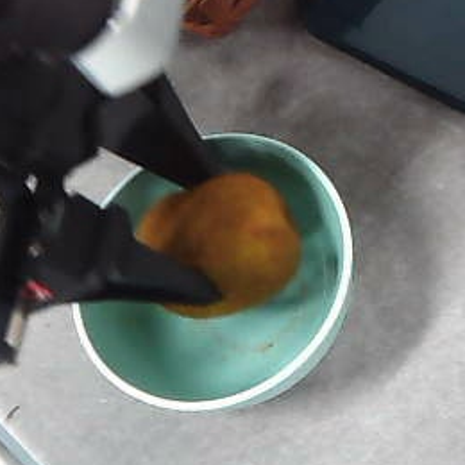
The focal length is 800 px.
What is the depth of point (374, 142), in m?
0.383
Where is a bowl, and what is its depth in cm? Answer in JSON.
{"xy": [315, 340], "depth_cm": 29.0}
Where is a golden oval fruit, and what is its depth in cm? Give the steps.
Location: (231, 245)
Edges: (199, 187), (248, 308)
Apparent size = √((248 − 199)² + (308 − 187)²) = 131 px
True size ≈ 5.1 cm
Distance from the camera = focal length × true size / apparent size = 800 × 5.1 / 131 = 31.1 cm
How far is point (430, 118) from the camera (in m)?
0.377
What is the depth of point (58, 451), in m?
0.378
